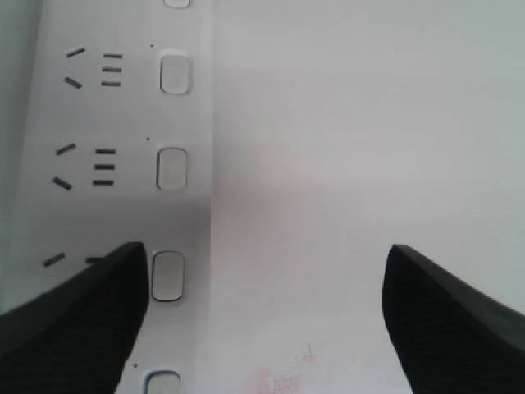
**Question:** If this photo were printed as a transparency, would the strip appear on the left or right when viewed face-up?
Options: left | right
**Answer:** left

**Question:** If the robot must leave behind whichever item appears nearer the top of the photo, which of the strip or the switch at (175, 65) does it take?
Options: the switch | the strip
**Answer:** the strip

**Question:** If the screen darkens row by row starting at the bottom, which of the switch or the strip goes dark first?
Options: the strip | the switch
**Answer:** the strip

**Question:** Seen by the camera, which item is not farther left, the switch or the strip?
Options: the switch | the strip
**Answer:** the switch

**Question:** Someone directly behind the camera, looking where it looks, wants to face the switch. Should they turn left or right?
Options: right | left
**Answer:** left

